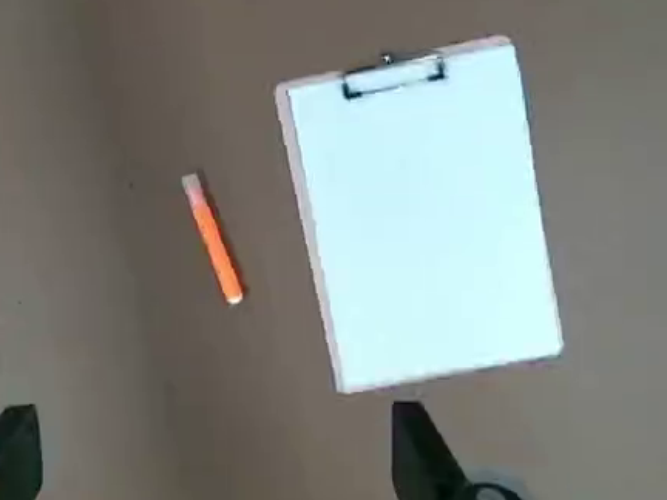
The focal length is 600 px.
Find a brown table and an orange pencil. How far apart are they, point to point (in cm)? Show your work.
Brown table: at (127, 195), depth: about 58.7 cm
Orange pencil: at (213, 238), depth: about 58.0 cm
Difference in the image plane: about 9.5 cm
Depth difference = 58.7 - 58.0 = 0.7 cm
Distance = sqrt(difference in the image plane^2 + depth difference^2) = sqrt(9.5^2 + 0.7^2) = 9.5 cm
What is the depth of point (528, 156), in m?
0.56
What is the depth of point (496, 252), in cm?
57.2
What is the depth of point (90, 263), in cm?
59.5
